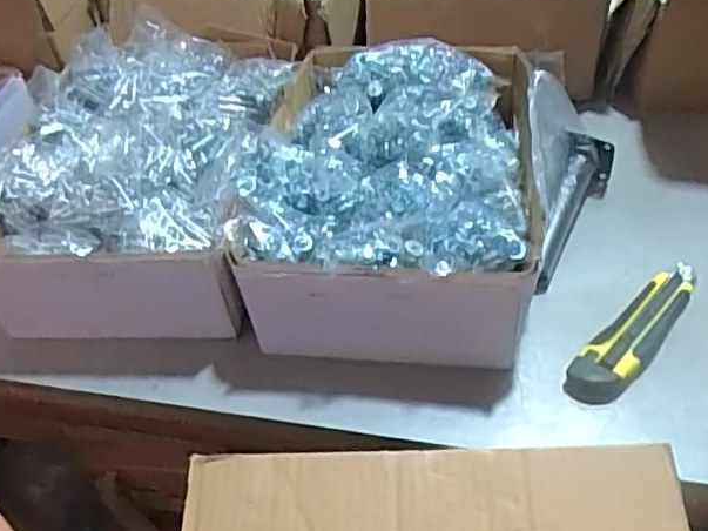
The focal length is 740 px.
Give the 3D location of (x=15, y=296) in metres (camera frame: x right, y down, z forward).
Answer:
(-0.269, 0.025, 0.590)

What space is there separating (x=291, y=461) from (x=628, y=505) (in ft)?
0.647

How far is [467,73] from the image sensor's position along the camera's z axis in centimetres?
63.0

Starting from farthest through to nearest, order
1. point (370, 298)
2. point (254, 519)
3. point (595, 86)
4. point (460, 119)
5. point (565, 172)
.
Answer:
1. point (595, 86)
2. point (565, 172)
3. point (460, 119)
4. point (370, 298)
5. point (254, 519)

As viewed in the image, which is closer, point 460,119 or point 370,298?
point 370,298

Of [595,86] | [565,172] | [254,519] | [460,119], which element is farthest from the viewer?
[595,86]

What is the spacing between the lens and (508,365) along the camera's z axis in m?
0.562

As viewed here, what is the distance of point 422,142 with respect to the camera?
56.7 centimetres

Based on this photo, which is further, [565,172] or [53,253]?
[565,172]

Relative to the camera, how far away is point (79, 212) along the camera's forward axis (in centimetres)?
58.9

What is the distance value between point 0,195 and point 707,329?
22.84 inches

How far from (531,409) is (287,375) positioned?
0.623 feet

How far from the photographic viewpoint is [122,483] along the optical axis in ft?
3.583

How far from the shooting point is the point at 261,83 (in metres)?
0.659

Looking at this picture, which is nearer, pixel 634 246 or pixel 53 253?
pixel 53 253

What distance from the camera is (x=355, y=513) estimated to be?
0.432 meters

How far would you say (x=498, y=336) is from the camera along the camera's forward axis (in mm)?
537

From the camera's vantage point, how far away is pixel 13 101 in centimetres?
70.5

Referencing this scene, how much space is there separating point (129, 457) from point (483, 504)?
0.686m

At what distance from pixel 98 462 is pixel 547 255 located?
27.83 inches

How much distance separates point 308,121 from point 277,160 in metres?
0.075

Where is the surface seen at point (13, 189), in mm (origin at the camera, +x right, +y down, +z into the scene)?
(-283, -63, 615)

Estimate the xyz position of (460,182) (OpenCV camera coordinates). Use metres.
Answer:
(0.084, -0.065, 0.581)
